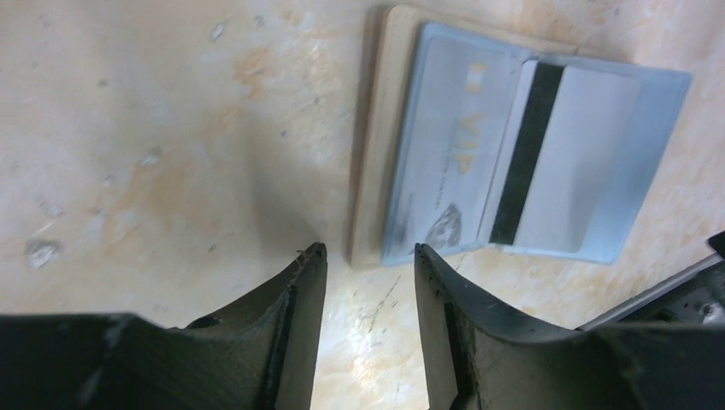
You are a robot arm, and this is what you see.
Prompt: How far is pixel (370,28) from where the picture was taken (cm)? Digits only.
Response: 13.0

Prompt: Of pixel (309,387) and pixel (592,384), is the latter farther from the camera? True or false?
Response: false

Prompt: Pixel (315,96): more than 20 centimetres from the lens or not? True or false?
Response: false

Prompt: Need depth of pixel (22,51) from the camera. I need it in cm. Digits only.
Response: 9.3

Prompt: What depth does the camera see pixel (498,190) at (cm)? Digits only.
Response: 17.6

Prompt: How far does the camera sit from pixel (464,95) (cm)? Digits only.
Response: 15.1

